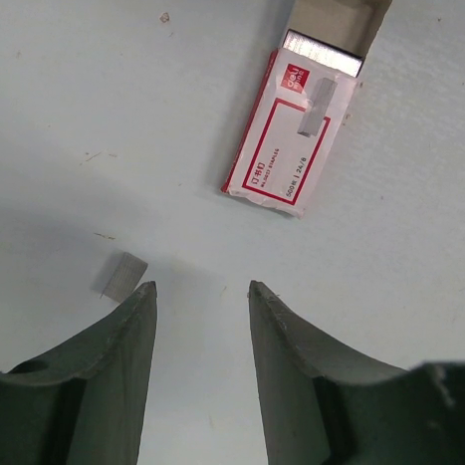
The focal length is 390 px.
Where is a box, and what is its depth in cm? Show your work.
Position in the image: (310, 82)
Endpoints: (264, 77), (346, 110)
Size in the image = sqrt((346 - 264)**2 + (110 - 77)**2) = 88 px
True size ~ 3.8 cm
Depth = focal length * true size / size in the image = 390 * 3.8 / 88 = 16.8 cm
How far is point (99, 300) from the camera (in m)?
0.196
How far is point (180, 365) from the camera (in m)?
0.208
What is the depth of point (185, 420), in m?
0.217
